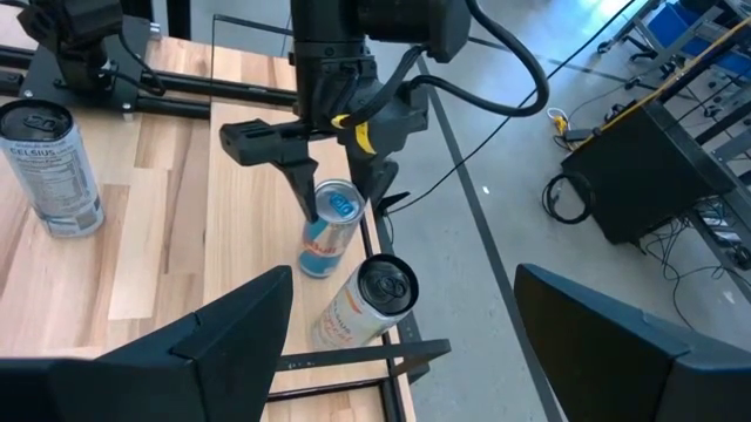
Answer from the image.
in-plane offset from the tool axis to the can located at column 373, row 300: 0.010 m left and 0.116 m down
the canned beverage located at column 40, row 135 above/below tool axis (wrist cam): 0.005 m up
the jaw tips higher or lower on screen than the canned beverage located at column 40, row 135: lower
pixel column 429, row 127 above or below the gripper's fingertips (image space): above
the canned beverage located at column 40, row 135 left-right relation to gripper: left
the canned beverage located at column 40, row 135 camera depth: 0.322 m
